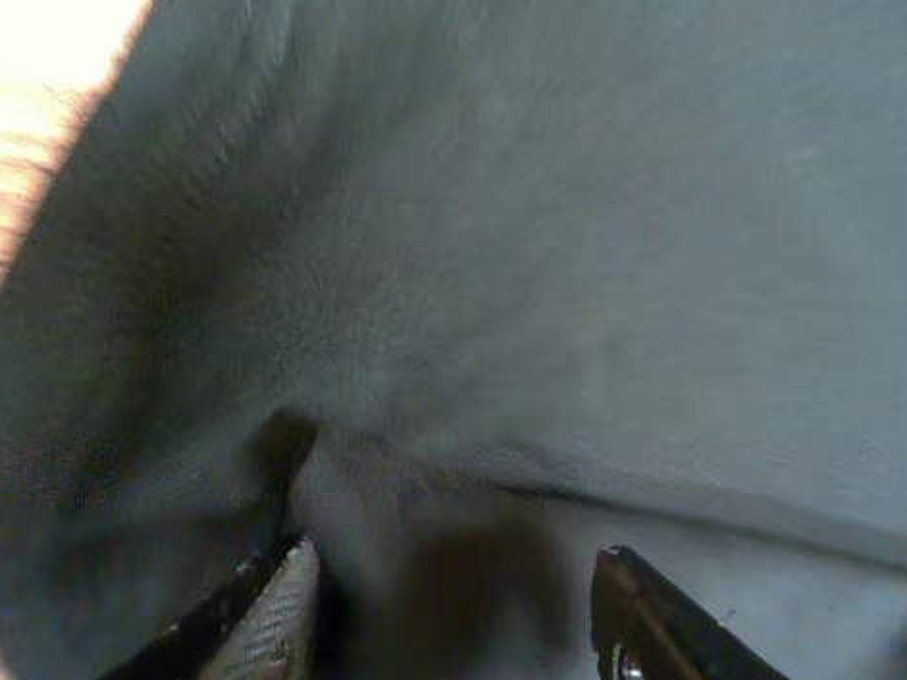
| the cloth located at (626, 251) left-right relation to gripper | right |
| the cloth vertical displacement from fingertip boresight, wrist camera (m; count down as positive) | -0.032 |
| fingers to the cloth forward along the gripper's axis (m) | 0.057 |
